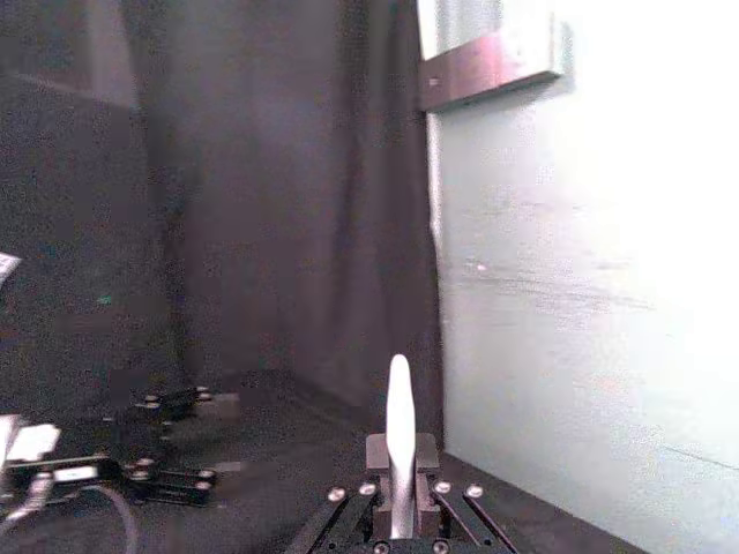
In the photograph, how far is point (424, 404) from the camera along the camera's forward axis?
2.928 ft

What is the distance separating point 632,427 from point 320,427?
1.450 ft

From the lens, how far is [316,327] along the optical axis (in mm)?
849

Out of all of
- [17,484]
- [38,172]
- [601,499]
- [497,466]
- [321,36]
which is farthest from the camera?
[497,466]

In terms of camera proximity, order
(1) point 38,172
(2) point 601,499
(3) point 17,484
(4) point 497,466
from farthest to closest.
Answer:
1. (4) point 497,466
2. (2) point 601,499
3. (1) point 38,172
4. (3) point 17,484

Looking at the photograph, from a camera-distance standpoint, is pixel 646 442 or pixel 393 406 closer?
pixel 393 406

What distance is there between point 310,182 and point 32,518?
23.23 inches

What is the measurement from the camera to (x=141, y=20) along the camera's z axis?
65.9 cm

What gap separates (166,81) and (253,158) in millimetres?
169

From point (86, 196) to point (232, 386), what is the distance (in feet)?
1.201

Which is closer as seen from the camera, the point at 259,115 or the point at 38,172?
the point at 38,172

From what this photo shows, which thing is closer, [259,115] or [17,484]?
[17,484]

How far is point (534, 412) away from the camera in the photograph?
2.513 ft

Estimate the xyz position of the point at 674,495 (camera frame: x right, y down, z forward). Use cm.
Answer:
(41.6, 29.6, 61.2)

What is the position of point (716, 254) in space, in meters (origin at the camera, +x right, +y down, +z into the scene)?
(0.419, -0.028, 0.543)

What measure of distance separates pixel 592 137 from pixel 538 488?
0.578m

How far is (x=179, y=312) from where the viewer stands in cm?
74.7

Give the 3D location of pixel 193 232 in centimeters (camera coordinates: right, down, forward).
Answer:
(-28.5, -7.4, 73.8)

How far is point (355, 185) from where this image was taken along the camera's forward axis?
2.734 feet

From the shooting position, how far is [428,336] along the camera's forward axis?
0.870 metres

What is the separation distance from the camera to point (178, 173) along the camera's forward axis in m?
0.714

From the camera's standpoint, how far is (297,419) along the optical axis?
24.52 inches

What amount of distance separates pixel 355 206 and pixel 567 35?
42.3 centimetres
